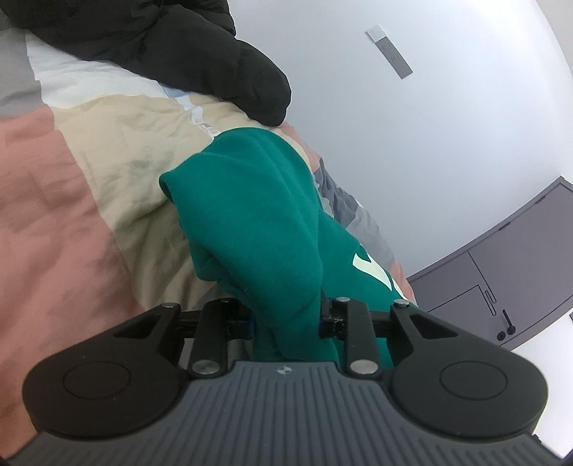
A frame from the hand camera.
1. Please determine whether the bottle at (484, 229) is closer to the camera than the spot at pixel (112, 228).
not in frame
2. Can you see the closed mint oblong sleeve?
no
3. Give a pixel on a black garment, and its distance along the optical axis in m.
(200, 57), 0.34 meters
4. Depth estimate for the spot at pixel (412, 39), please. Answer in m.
1.25 meters
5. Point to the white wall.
(412, 143)
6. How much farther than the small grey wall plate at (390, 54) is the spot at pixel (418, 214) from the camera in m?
0.48 meters
